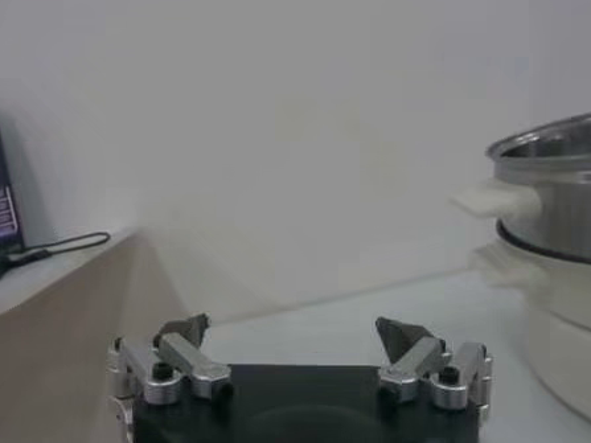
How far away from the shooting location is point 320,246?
713mm

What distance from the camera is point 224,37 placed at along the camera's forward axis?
25.95 inches

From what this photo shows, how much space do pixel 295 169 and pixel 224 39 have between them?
0.229 m

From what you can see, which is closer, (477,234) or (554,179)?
(554,179)

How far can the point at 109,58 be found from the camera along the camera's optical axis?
0.675 m

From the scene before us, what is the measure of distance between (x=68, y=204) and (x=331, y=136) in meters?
0.459

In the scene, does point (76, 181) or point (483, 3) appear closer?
point (483, 3)

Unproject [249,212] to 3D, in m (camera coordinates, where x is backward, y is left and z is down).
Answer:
(-0.711, 0.077, -0.015)

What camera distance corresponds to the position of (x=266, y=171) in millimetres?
695

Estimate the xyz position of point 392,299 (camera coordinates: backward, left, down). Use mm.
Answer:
(-664, -145, 117)

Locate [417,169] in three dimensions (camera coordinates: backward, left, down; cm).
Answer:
(-68.2, -18.8, -8.0)

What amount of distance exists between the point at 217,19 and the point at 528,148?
47.2 centimetres

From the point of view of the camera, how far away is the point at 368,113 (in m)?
0.669

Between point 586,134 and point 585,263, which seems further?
point 586,134

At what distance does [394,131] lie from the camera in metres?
0.673

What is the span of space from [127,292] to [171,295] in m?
0.079

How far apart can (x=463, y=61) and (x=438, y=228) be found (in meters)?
0.252

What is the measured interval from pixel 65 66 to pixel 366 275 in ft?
1.951

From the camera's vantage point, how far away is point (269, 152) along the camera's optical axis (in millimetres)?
689

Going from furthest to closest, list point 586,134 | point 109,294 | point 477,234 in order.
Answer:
point 109,294
point 477,234
point 586,134

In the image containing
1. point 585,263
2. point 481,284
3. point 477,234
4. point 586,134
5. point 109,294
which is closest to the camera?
point 585,263

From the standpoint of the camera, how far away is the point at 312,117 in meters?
0.675

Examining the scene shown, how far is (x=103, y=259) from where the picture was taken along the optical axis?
741mm
